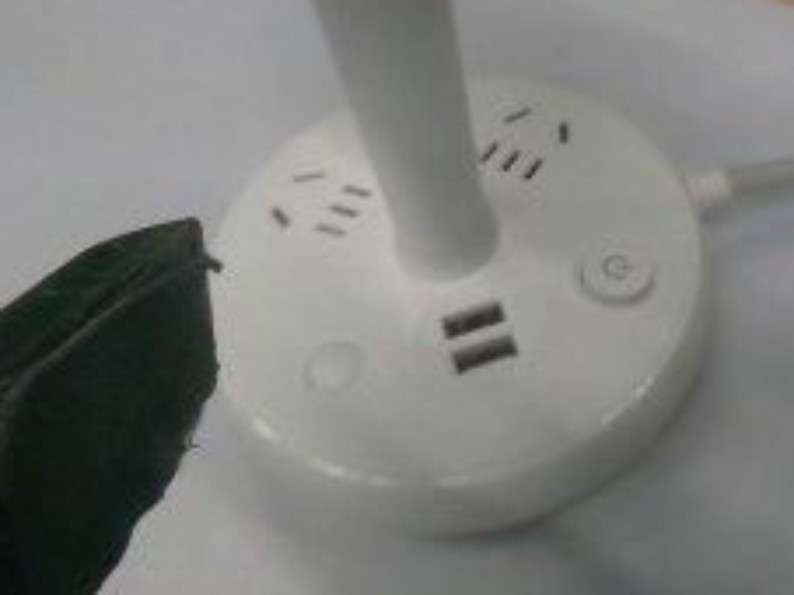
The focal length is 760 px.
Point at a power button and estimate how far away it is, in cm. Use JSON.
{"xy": [613, 267], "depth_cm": 16.4}
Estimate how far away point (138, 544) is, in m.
0.167
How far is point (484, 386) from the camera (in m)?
0.152
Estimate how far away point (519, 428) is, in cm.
14.6
